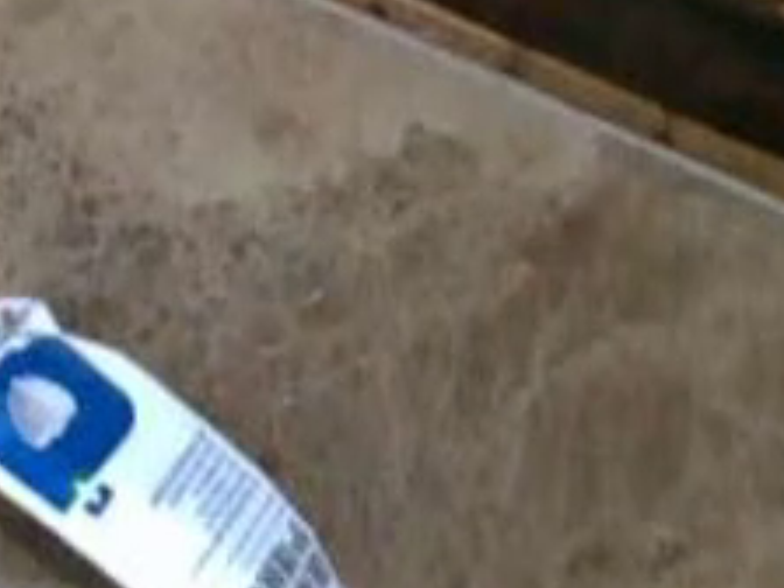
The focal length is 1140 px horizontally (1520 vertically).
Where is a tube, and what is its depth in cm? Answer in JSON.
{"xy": [117, 467], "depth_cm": 29.3}
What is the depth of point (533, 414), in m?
0.304
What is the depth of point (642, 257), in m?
0.287
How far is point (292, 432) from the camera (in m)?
0.322
